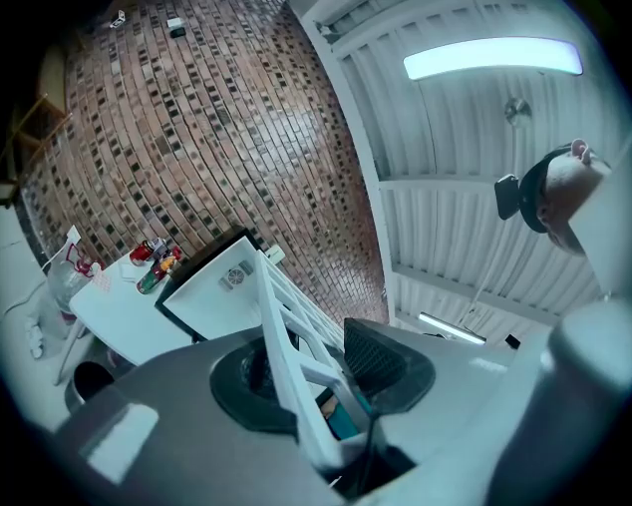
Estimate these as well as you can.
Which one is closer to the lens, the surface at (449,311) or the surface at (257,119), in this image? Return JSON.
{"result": "surface at (257,119)"}
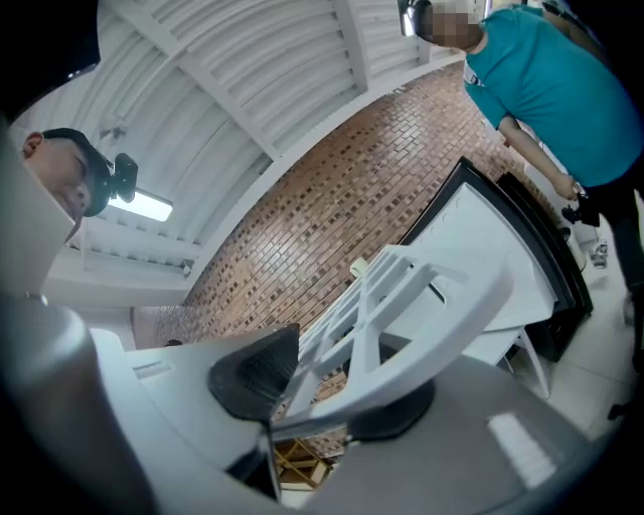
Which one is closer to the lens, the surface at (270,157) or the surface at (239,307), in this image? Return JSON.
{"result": "surface at (239,307)"}
